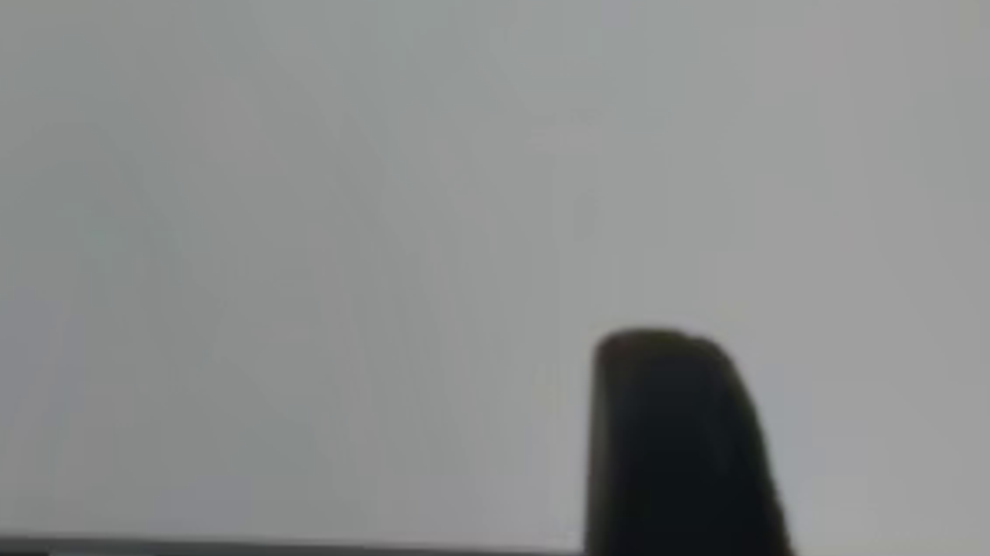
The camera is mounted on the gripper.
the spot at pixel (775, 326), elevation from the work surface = 0 inches.
